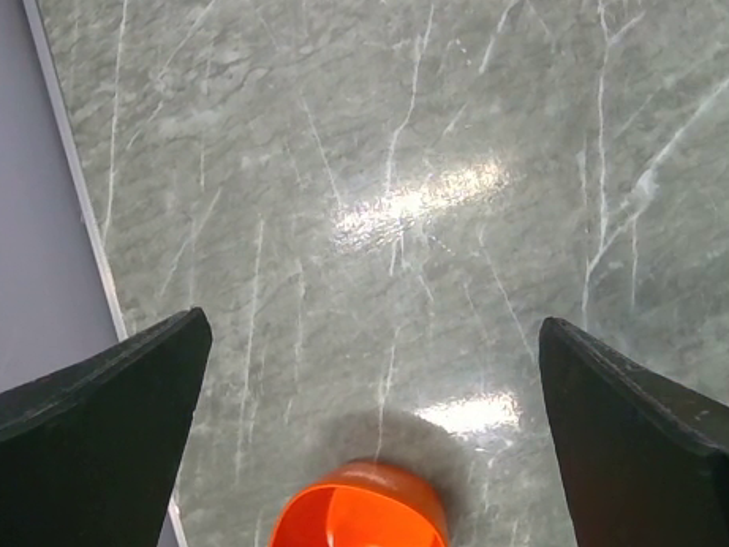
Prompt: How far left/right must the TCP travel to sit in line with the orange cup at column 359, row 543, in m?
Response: left by 0.020

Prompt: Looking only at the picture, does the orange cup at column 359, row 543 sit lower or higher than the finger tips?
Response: Lower

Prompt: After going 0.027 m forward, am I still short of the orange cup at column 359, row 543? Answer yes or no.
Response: Yes

